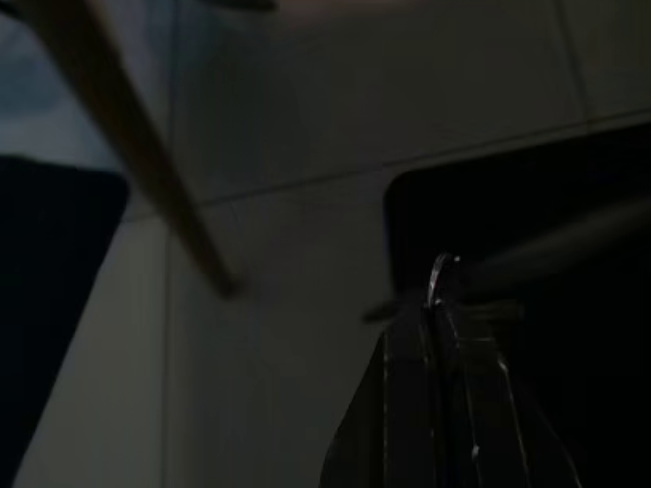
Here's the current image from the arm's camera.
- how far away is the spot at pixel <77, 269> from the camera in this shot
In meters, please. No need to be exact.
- Approximately 0.94 meters.
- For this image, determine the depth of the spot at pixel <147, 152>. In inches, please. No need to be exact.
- Approximately 24 inches.
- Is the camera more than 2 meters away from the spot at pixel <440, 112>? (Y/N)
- N.
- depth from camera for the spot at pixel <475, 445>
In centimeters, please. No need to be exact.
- Approximately 7 centimeters.
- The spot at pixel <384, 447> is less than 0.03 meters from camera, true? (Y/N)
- N.
